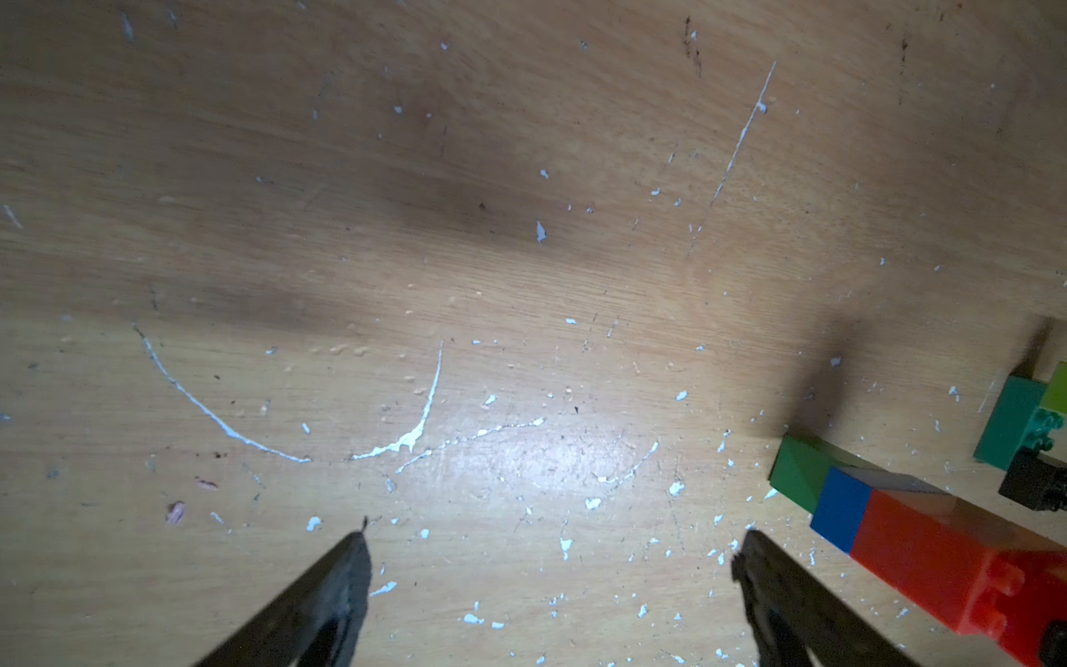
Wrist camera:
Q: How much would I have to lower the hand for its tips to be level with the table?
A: Around 8.0 centimeters.
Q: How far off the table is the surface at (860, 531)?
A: Around 5.9 centimeters.
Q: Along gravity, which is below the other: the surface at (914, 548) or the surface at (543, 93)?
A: The surface at (543, 93).
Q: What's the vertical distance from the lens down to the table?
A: Around 15.4 centimeters.
